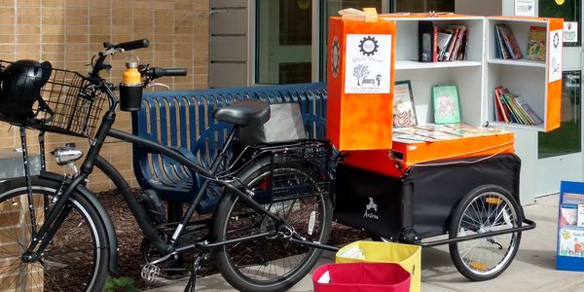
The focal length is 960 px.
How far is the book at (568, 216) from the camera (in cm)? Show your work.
Endpoints: (568, 204), (568, 226)
Real size ≈ 14.3 cm
Apparent size = 226 - 204 = 22 px
Depth = focal length * real size / apparent size = 960 * 14.3 / 22 = 624.0 cm
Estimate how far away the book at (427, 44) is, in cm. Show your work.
Endpoints: (427, 20), (427, 62)
Real size ≈ 28.0 cm
Apparent size = 62 - 20 = 42 px
Depth = focal length * real size / apparent size = 960 * 28.0 / 42 = 640.0 cm
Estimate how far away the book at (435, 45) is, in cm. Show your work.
Endpoints: (436, 25), (435, 62)
Real size ≈ 24.5 cm
Apparent size = sqrt((436 - 435)^2 + (62 - 25)^2) = 37 px
Depth = focal length * real size / apparent size = 960 * 24.5 / 37 = 635.7 cm
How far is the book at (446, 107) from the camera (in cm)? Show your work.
Endpoints: (446, 85), (446, 123)
Real size ≈ 27.0 cm
Apparent size = 123 - 85 = 38 px
Depth = focal length * real size / apparent size = 960 * 27.0 / 38 = 682.1 cm
